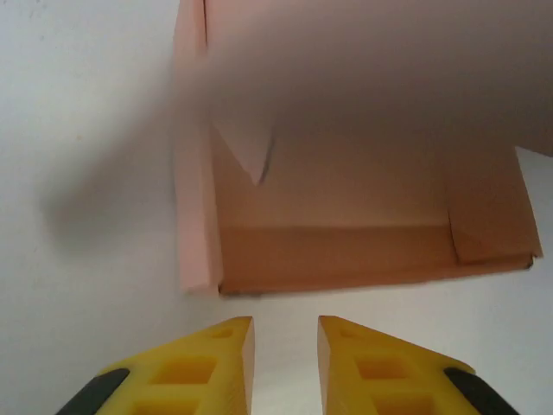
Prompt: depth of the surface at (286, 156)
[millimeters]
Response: 150 millimeters

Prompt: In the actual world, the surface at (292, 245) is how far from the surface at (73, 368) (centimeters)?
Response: 8.8 centimeters

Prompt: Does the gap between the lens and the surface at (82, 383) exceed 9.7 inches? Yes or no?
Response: no

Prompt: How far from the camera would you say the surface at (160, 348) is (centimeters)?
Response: 7.3 centimeters

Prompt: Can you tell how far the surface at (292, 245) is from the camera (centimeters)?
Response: 14.3 centimeters

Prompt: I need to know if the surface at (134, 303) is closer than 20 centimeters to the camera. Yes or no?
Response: yes

